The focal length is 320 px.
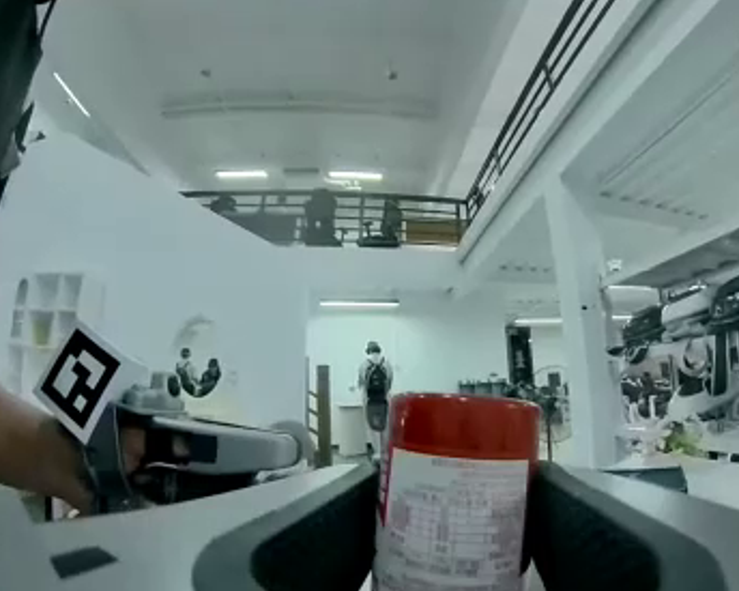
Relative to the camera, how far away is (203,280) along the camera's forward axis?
8.858ft

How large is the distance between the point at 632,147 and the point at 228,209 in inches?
196.96

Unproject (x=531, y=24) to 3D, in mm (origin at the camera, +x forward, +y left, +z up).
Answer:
(2778, -1603, 3115)

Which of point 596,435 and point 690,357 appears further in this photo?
point 596,435

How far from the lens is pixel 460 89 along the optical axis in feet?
15.796

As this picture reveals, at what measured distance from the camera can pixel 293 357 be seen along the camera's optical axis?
2587 millimetres

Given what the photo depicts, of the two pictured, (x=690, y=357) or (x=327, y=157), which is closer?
(x=690, y=357)

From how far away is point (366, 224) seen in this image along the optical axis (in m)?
4.865

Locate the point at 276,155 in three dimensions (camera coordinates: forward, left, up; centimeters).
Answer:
(688.9, 206.6, 294.0)

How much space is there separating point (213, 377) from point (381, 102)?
5.163 meters

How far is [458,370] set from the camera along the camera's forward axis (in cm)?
508.4

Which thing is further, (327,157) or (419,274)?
(327,157)

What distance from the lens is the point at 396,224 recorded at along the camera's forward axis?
4.830 metres

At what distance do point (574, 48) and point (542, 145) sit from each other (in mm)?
910

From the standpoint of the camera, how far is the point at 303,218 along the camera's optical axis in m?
4.799

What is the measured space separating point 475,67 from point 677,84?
152.00 inches

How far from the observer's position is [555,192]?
1895 millimetres
